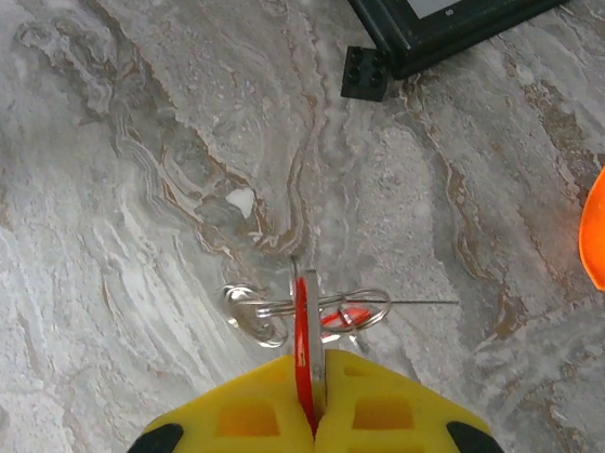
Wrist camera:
**Tell which is farther away: the small black block at (367, 70) or the red key at (303, 324).**
The small black block

**Measure the red key at (303, 324) to the spot at (372, 240), straight line. In centimetres, please.**
~23.0 centimeters

**How far does the spot at (358, 173) lie from the point of view of this shot? In centimetres, please.**
~30.2 centimeters

**How much farther from the camera is the spot at (516, 222) than the spot at (150, 447)? In centimetres, please.**
~23.5 centimeters

**If I'm looking through this camera, how far away is the spot at (372, 240)? In centimetres, please.**
~29.3 centimeters

**What's the straight distance from the spot at (37, 341) over to the small black block at (367, 70)? In centimetres, please.**
~29.2 centimeters

**The spot at (581, 215) is how far from the camera? In centimetres, please.**
~29.5 centimeters

